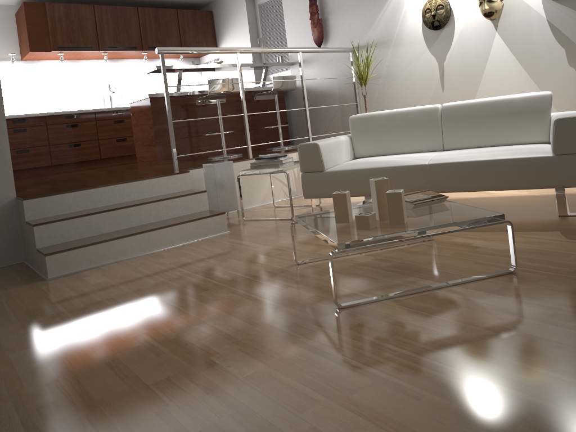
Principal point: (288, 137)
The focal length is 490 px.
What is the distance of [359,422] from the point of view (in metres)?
1.16

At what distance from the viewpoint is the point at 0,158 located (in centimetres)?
338

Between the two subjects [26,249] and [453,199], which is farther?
[453,199]

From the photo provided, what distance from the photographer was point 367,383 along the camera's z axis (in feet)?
4.36

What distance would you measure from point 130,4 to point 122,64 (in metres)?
0.91

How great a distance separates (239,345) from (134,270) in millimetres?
1352

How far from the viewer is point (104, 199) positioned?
355 cm

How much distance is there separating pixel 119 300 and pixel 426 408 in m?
1.59

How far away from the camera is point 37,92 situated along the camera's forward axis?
6.82m

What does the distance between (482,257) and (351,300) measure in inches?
28.9

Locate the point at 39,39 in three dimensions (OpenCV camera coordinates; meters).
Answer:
(-3.18, -1.26, 6.32)

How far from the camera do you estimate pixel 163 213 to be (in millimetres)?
3542

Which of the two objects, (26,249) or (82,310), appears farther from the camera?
(26,249)

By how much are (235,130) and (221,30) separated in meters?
2.35

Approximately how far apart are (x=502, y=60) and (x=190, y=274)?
314 centimetres

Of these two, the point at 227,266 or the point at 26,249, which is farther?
the point at 26,249

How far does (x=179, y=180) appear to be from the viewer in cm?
390

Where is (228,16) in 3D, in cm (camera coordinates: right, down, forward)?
(-90, -185, 751)

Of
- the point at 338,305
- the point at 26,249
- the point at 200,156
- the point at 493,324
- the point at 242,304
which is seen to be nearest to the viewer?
the point at 493,324

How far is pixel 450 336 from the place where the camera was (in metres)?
1.54

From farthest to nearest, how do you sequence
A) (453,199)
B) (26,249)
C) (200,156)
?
(200,156)
(453,199)
(26,249)

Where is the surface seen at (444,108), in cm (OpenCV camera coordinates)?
(115, -21, 363)

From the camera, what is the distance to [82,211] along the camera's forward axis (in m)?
3.36
